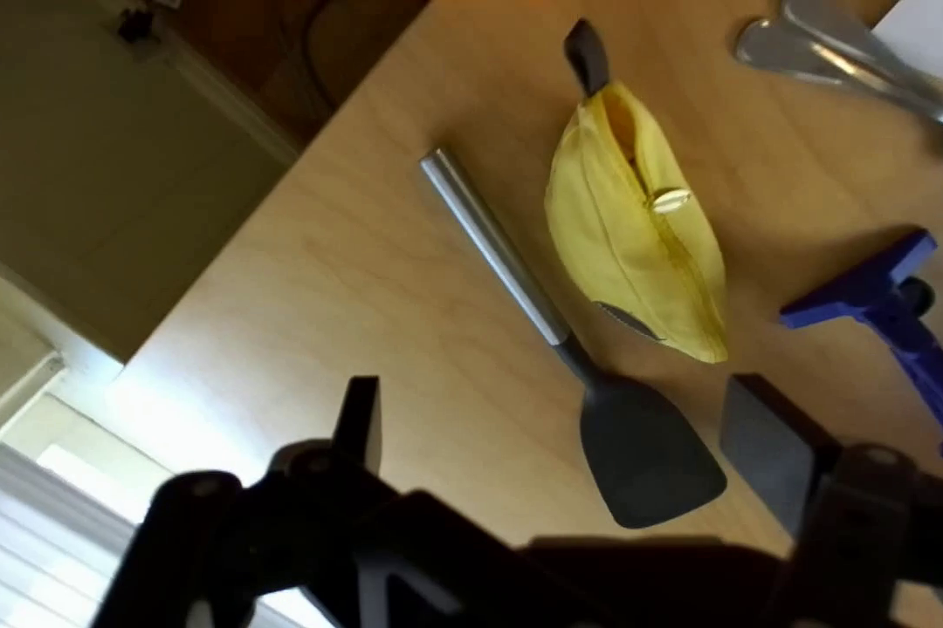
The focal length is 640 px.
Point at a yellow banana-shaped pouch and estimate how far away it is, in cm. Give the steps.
Position in the image: (627, 221)
Edges: (553, 241), (682, 175)
Span in pixels = sqrt((682 - 553)^2 + (241 - 175)^2) = 145 px
Real span ≈ 8.5 cm
Depth = focal length * real span / span in pixels = 640 * 8.5 / 145 = 37.5 cm
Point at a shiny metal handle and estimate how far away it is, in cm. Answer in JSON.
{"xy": [444, 173], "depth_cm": 40.8}
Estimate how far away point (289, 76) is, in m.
1.150
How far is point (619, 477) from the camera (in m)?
0.547
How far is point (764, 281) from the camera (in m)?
0.447
